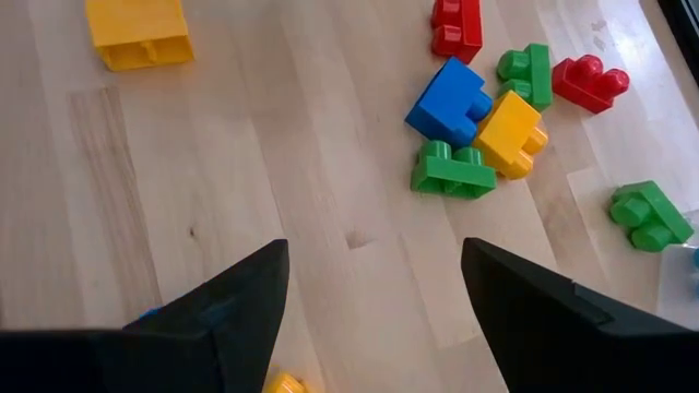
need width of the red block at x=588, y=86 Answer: 6 cm
